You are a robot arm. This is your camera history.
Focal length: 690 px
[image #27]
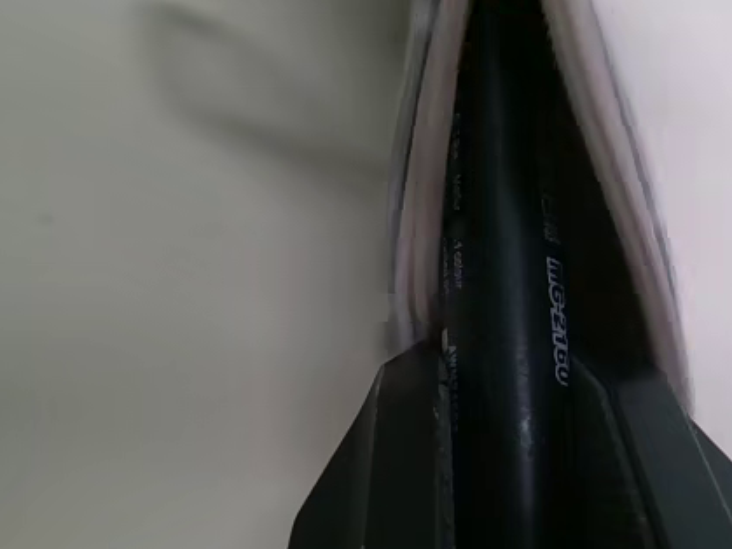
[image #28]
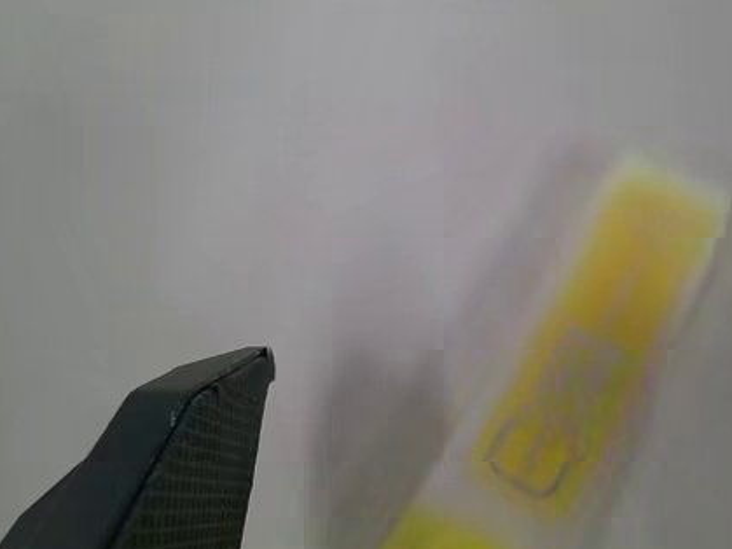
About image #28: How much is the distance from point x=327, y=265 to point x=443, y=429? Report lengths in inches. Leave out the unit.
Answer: 1.5
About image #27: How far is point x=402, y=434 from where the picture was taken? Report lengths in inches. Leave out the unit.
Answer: 2.8
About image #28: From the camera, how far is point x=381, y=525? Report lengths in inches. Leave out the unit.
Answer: 4.1
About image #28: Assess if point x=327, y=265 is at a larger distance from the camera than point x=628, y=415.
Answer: Yes.
